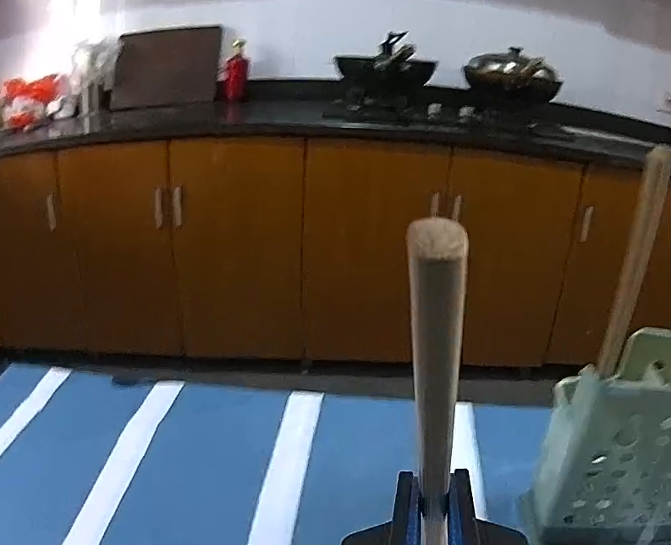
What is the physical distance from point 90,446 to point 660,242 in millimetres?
1549

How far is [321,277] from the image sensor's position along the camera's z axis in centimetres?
146.8

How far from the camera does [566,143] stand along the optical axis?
4.340ft

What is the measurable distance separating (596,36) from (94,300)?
1.95 meters

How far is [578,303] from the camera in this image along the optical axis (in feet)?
4.78

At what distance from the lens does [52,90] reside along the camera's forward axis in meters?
1.74

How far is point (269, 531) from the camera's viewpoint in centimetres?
31.3

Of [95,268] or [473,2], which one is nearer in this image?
[95,268]

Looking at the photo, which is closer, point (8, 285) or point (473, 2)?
point (8, 285)

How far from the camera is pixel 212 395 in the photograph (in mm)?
451

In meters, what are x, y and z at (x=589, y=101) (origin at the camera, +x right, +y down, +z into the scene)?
(0.918, -0.685, 1.746)

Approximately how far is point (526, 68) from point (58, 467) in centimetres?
150.3

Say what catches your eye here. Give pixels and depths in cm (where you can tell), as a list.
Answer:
- wooden chopstick [437, 349]
- pale green perforated utensil holder [638, 450]: 24.8 cm
- blue striped tablecloth [98, 526]: 30.5 cm
- kitchen counter [310, 120]: 137.2 cm

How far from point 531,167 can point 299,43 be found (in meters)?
0.95

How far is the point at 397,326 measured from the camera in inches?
59.74

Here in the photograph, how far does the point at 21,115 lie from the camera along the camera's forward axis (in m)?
1.66

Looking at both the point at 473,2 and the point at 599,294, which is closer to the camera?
the point at 599,294

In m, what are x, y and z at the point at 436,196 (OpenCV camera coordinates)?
(0.262, -0.205, 1.368)
